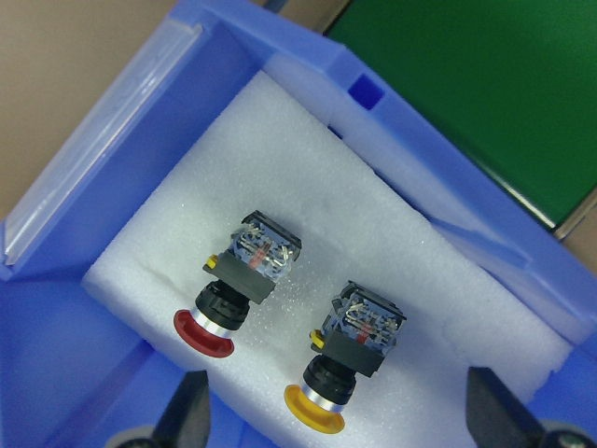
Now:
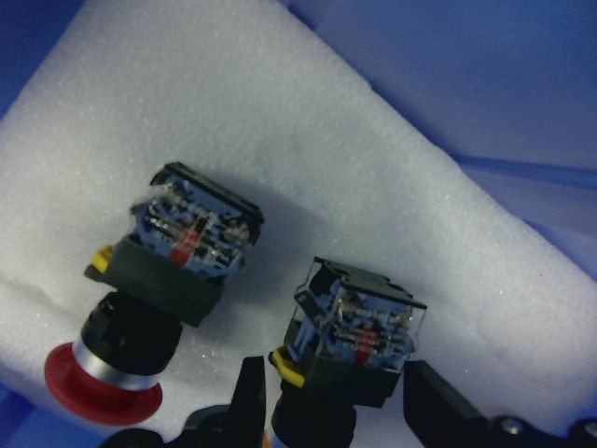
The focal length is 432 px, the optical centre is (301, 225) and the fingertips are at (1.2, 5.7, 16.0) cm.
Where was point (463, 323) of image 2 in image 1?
[431, 328]
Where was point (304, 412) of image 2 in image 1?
[319, 366]
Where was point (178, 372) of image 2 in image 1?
[243, 338]
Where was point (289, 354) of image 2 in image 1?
[321, 332]
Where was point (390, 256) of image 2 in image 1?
[382, 277]
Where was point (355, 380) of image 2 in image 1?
[355, 353]
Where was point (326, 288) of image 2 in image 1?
[347, 295]
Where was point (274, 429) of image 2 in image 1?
[304, 378]
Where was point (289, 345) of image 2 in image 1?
[322, 328]
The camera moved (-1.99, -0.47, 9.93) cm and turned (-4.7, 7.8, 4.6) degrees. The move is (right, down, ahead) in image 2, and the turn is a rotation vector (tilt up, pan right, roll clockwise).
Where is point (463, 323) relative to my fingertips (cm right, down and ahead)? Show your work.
Same point in image 1: (431, 328)
Lens distortion: small
Without the rotation = (431, 328) rotated by (4.7, -7.8, -4.6) degrees = (374, 281)
Parallax in x = 374 - 463 = -89 px
Pixels from centre = 374 - 301 = 73 px
Depth = (focal length · move right - pixels from centre · move ahead) / parallax = (432 · (-1.99) - 73 · 9.93) / (-89) = (-859.68 - 724.89) / (-89) = -1584.57 / (-89) = 17.8 cm
Right of the camera = (x - centre x) · depth / focal length = (463 - 301) · 17.8 / 432 = 6.7 cm
Down from the camera = (y - centre y) · depth / focal length = (323 - 225) · 17.8 / 432 = 4.0 cm
Offset = (right, down, depth) - fingertips = (6.7, 4.0, 17.8) - (1.2, 5.7, 16.0) = (5.5, -1.7, 1.8) cm
Between the fingers? no
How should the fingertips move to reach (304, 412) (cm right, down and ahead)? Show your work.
Same point in image 1: (319, 366)
Lens distortion: small
Without the rotation = (319, 366) rotated by (4.7, -7.8, -4.6) degrees = (270, 328)
Parallax in y = 328 - 412 = -84 px
Pixels from centre = 328 - 225 = 103 px
Depth = (focal length · move down - pixels from centre · move ahead) / parallax = (432 · (-0.47) - 103 · 9.93) / (-84) = (-203.04 - 1022.79) / (-84) = -1225.83 / (-84) = 14.6 cm
Right of the camera = (x - centre x) · depth / focal length = (304 - 301) · 14.6 / 432 = 0.1 cm
Down from the camera = (y - centre y) · depth / focal length = (412 - 225) · 14.6 / 432 = 6.3 cm
Offset = (right, down, depth) - fingertips = (0.1, 6.3, 14.6) - (1.2, 5.7, 16.0) = (-1.1, 0.6, -1.4) cm
Between the fingers? yes
